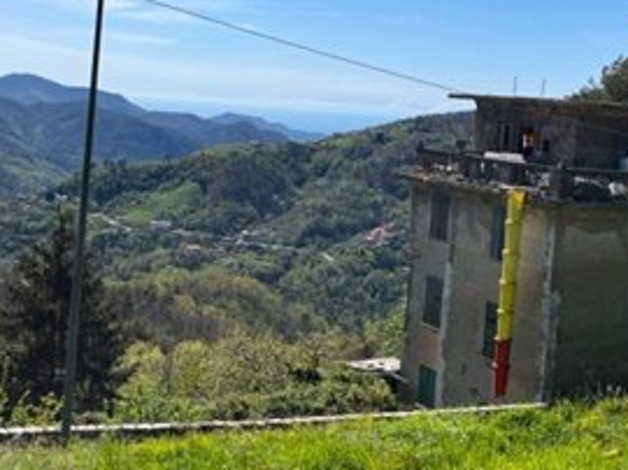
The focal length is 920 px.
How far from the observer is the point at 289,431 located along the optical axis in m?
14.1

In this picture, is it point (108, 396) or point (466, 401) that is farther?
point (108, 396)

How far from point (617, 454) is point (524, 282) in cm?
1446

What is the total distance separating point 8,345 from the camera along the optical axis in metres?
43.9

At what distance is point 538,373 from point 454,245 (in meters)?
5.10

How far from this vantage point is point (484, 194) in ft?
82.7

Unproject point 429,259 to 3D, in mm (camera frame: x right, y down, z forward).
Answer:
(3610, 726, 28632)

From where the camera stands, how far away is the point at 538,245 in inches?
920

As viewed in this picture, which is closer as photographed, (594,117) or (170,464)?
(170,464)

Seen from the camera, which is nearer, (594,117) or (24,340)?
(594,117)

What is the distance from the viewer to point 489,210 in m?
25.4

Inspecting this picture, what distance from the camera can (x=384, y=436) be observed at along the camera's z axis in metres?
13.0

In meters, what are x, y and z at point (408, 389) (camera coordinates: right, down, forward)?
(3.03, 4.86, 29.75)

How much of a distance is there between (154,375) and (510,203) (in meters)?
28.2

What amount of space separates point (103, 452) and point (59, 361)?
32.9m

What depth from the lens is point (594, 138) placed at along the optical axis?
27.4 metres

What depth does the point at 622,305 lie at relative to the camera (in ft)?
78.0

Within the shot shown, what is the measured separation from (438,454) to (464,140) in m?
20.1

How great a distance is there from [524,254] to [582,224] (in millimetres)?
1752

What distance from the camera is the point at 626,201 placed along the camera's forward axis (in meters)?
23.1

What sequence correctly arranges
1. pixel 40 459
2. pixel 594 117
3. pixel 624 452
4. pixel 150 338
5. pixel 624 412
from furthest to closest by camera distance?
pixel 150 338
pixel 594 117
pixel 624 412
pixel 40 459
pixel 624 452

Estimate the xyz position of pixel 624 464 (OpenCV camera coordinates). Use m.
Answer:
(3.00, 2.19, 8.97)

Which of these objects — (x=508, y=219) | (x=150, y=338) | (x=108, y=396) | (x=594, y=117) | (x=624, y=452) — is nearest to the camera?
(x=624, y=452)
